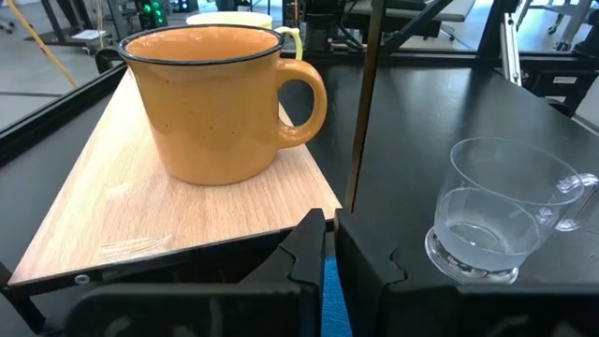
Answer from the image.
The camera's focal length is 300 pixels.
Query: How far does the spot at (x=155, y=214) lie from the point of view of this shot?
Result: Around 20.7cm
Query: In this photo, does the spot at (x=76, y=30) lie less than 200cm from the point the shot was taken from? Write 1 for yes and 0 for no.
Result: 0
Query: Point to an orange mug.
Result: (x=220, y=103)
